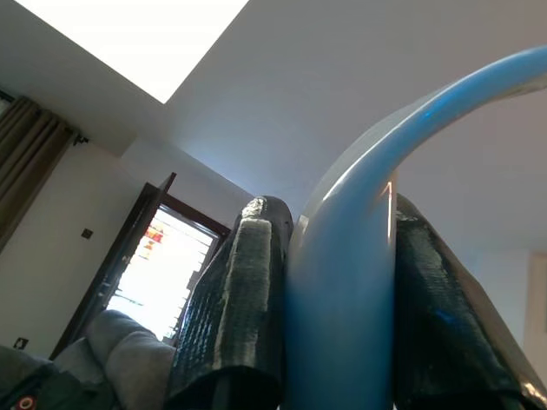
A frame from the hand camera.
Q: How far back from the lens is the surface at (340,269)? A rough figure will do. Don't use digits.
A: Sixty-two millimetres.
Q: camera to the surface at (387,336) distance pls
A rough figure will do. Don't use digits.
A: Sixty-two millimetres.
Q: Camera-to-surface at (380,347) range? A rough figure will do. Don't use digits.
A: Sixty-two millimetres.
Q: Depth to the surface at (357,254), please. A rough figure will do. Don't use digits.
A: Sixty-two millimetres.
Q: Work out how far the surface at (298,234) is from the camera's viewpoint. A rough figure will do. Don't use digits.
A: Sixty-six millimetres.
